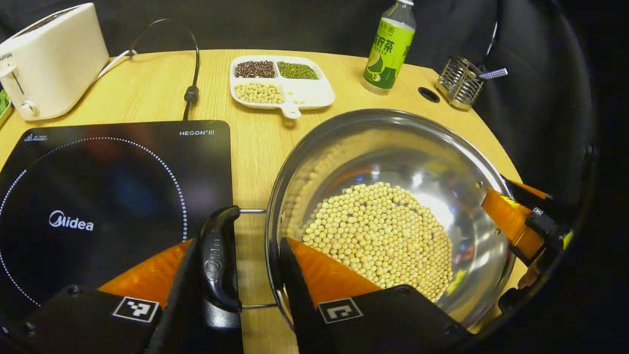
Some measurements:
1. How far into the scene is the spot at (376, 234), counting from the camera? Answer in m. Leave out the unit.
0.21
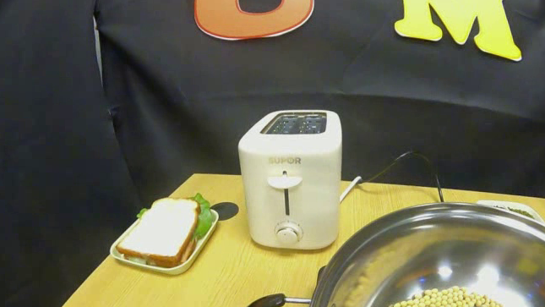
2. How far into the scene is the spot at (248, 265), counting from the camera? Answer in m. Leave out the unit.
0.29
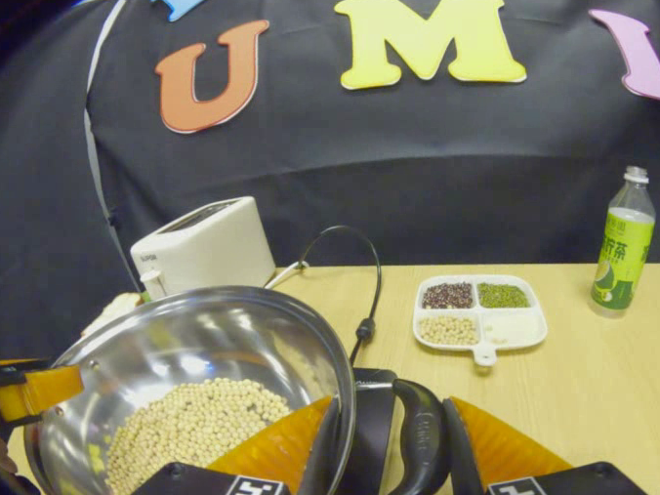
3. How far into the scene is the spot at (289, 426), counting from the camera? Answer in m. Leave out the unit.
0.11
